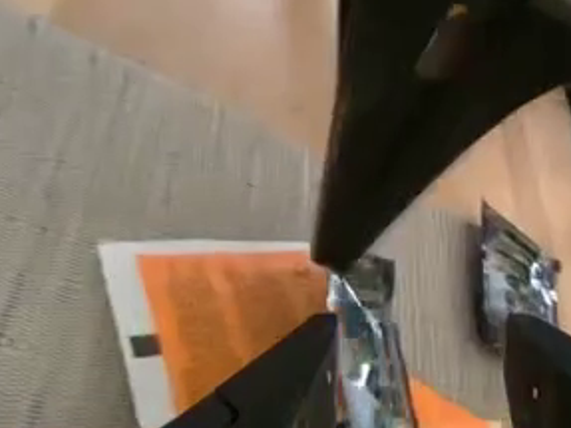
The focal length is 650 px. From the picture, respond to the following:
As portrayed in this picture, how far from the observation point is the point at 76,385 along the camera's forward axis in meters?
0.165

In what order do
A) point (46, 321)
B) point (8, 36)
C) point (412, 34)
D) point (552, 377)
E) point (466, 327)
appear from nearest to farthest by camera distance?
1. point (552, 377)
2. point (412, 34)
3. point (46, 321)
4. point (8, 36)
5. point (466, 327)

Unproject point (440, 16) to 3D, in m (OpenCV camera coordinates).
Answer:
(0.032, -0.041, 0.132)

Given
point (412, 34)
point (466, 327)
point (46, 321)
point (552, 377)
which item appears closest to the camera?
point (552, 377)

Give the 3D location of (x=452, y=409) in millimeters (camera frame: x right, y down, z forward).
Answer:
(60, 70, 225)

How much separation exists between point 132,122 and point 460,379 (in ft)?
0.500

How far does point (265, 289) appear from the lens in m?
0.208

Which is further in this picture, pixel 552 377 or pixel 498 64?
pixel 498 64

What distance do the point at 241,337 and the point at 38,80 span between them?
0.323ft

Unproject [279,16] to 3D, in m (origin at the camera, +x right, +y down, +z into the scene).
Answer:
(-0.002, -0.088, 0.291)

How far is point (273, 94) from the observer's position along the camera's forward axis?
262 mm

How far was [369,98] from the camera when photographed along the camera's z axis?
0.469 feet

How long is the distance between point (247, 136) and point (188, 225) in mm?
51

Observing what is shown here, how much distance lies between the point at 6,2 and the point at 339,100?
0.120 m

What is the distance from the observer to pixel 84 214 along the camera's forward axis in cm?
18.9

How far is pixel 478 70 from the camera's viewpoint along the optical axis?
137 millimetres

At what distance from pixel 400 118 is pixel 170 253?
87 millimetres

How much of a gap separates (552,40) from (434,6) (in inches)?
1.02

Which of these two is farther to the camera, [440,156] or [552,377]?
[440,156]

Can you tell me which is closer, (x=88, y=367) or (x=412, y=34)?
(x=412, y=34)

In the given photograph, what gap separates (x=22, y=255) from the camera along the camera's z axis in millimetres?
173

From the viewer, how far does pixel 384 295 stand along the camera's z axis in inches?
6.91

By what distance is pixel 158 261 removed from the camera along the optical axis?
7.60 inches
